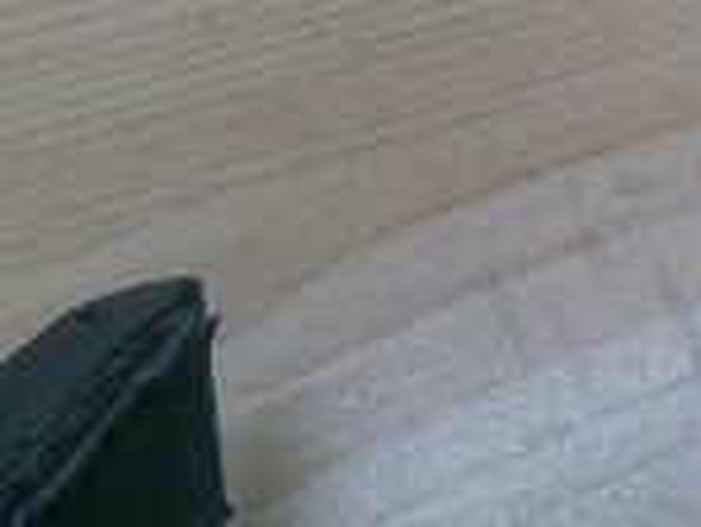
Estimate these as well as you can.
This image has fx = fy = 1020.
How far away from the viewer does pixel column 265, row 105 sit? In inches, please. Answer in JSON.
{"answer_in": 5.2}
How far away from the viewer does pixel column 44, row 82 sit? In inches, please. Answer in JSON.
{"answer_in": 5.4}
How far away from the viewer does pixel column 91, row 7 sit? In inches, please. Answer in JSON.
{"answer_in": 5.6}
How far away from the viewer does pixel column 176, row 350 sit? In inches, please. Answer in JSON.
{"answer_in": 3.3}
